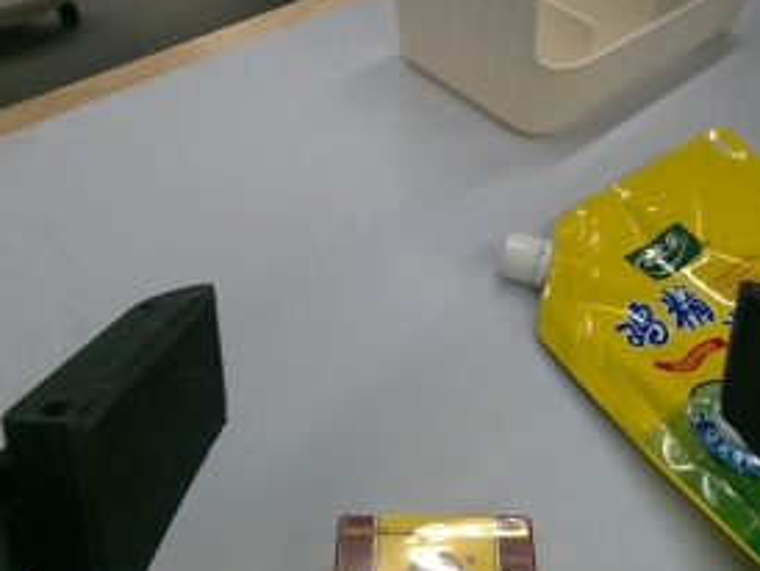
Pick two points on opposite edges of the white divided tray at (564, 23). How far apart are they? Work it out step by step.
Real span ≈ 19.2 cm
Edge pixels: (403, 38), (705, 38)
Span in pixels = 705 - 403 = 302 px
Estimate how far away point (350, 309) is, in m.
0.263
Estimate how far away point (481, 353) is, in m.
0.248
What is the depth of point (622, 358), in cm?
22.8
